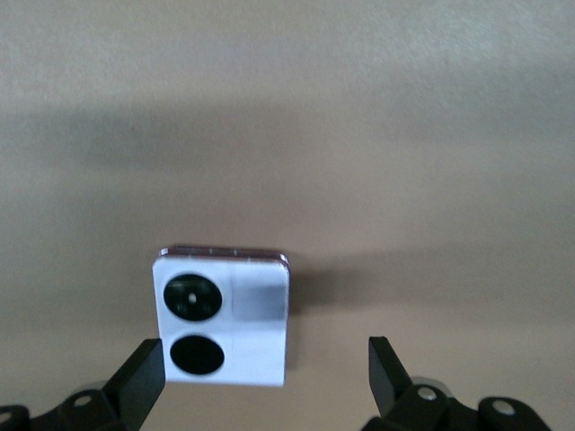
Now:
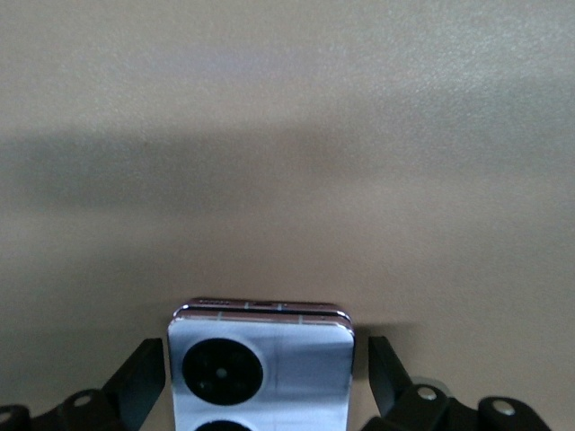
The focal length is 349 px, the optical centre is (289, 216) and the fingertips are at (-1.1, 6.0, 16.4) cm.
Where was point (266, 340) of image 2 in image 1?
[224, 275]
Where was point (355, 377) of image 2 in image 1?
[295, 306]
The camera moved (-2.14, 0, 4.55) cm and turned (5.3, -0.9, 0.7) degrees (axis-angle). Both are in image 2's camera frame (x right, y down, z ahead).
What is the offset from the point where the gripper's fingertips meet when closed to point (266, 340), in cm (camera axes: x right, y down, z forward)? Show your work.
Match in image 1: (224, 275)
Lens distortion: small
Without the rotation = (224, 275) rotated by (-5.3, 0.9, -0.7) degrees = (229, 309)
Disparity in x = 229 - 266 = -37 px
Pixels from centre = 229 - 289 = -60 px
Depth = (focal length * move right - pixels from centre * move ahead) / disparity = (349 * (-2.14) - (-60) * 4.55) / (-37) = (-746.86 - (-273)) / (-37) = -473.86 / (-37) = 12.8 cm
Right of the camera = (x - centre x) * depth / focal length = (266 - 289) * 12.8 / 349 = -0.8 cm
Down from the camera = (y - centre y) * depth / focal length = (340 - 216) * 12.8 / 349 = 4.5 cm
Offset = (right, down, depth) - fingertips = (-0.8, 4.5, 12.8) - (-1.1, 6.0, 16.4) = (0.3, -1.5, -3.6) cm
If I closed now, would that point be between the fingertips? no
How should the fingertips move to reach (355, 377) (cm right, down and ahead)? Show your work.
Match in image 1: (295, 306)
Lens distortion: small
Without the rotation = (295, 306) rotated by (-5.3, 0.9, -0.7) degrees = (302, 341)
Disparity in x = 302 - 355 = -53 px
Pixels from centre = 302 - 289 = 13 px
Depth = (focal length * move right - pixels from centre * move ahead) / disparity = (349 * (-2.14) - 13 * 4.55) / (-53) = (-746.86 - 59.15) / (-53) = -806.01 / (-53) = 15.2 cm
Right of the camera = (x - centre x) * depth / focal length = (355 - 289) * 15.2 / 349 = 2.9 cm
Down from the camera = (y - centre y) * depth / focal length = (377 - 216) * 15.2 / 349 = 7.0 cm
Offset = (right, down, depth) - fingertips = (2.9, 7.0, 15.2) - (-1.1, 6.0, 16.4) = (4.0, 1.0, -1.2) cm
If I closed now, would that point be between the fingertips? maybe
